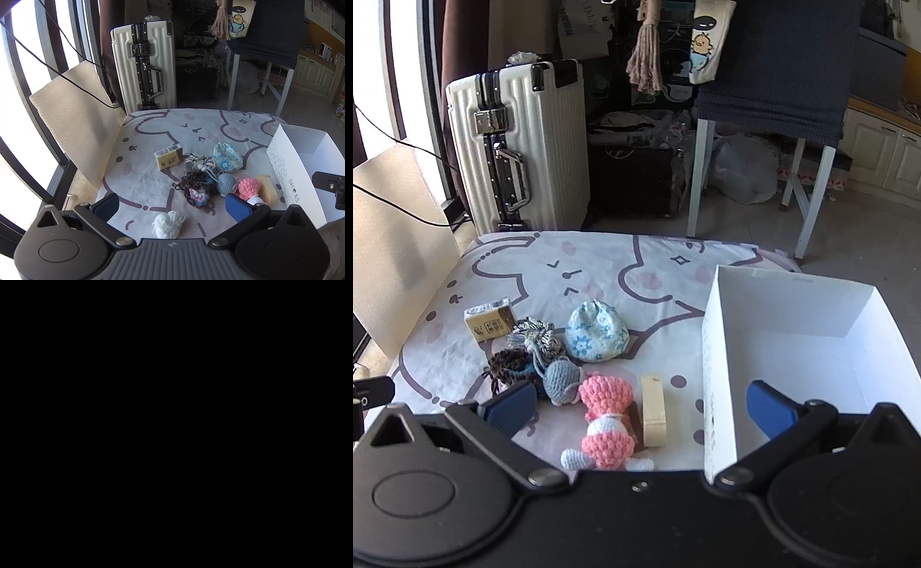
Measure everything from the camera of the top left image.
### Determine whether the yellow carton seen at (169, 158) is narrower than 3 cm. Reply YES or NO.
NO

